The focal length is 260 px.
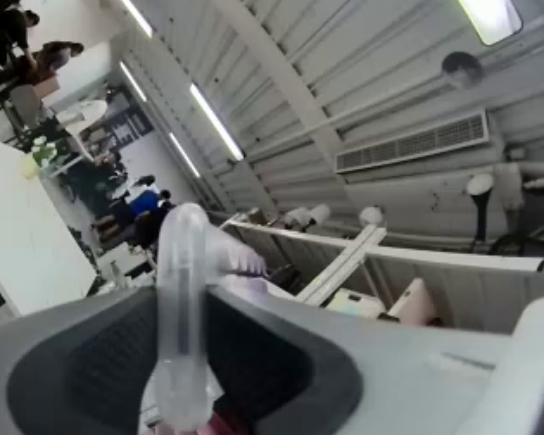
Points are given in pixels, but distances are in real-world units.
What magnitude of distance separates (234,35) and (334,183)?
2.001 m

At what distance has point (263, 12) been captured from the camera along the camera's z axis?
6.463 feet

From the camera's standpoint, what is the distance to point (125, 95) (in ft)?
13.902

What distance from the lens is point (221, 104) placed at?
3618 mm

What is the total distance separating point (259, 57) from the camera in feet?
7.041

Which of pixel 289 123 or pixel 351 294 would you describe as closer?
pixel 351 294

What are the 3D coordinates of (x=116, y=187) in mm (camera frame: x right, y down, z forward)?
(-2782, -482, 4117)

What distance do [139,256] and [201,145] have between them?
2.748m

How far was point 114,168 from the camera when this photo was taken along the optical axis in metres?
3.989

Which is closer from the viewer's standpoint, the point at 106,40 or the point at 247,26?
the point at 247,26

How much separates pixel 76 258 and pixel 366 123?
7.549 ft

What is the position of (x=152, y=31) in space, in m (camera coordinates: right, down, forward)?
(-1.482, -2.583, 2.733)

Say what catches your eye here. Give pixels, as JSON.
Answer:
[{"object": "thin translucent strip", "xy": [180, 302]}]

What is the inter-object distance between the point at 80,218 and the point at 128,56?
3.554m

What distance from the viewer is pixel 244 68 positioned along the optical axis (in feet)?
8.931

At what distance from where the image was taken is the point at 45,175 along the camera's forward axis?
9.423ft

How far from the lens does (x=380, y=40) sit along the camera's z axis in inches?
61.98

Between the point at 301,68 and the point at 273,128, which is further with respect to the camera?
the point at 273,128
